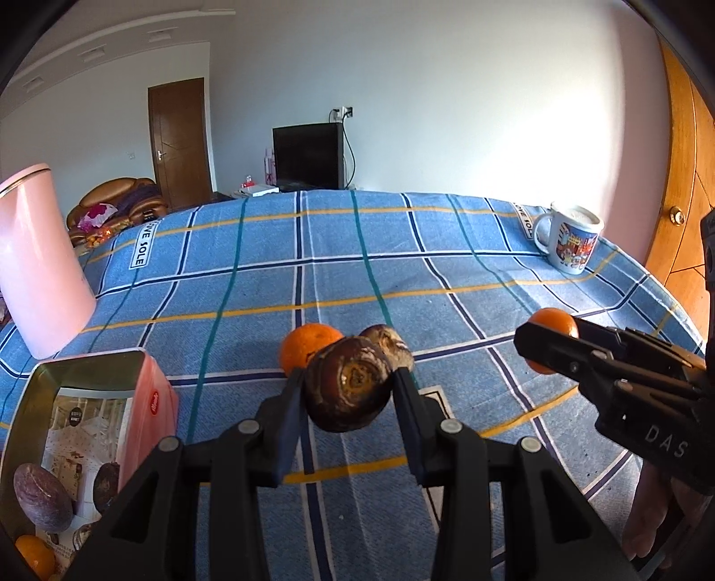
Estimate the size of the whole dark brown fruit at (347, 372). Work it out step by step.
Physical size ≈ 4.0 cm
Opposite edges: (347, 337), (347, 431)
Apparent size = 431 - 337 = 94 px
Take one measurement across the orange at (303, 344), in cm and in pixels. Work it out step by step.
Physical size ≈ 4.2 cm
Opposite edges: (279, 364), (328, 325)
Apparent size = √((328 - 279)² + (364 - 325)²) = 63 px
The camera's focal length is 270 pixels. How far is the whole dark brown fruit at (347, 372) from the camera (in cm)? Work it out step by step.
Depth = focal length · physical size / apparent size = 270 · 4.0 / 94 = 11.5 cm
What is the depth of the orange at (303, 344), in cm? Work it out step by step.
Depth = focal length · physical size / apparent size = 270 · 4.2 / 63 = 18.0 cm
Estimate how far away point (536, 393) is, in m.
0.167
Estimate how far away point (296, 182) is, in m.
1.787
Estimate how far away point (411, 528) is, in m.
0.104
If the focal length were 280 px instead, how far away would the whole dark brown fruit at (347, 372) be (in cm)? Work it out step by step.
Depth = focal length · physical size / apparent size = 280 · 4.0 / 94 = 11.9 cm
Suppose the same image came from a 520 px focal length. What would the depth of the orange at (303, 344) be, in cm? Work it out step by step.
Depth = focal length · physical size / apparent size = 520 · 4.2 / 63 = 34.7 cm
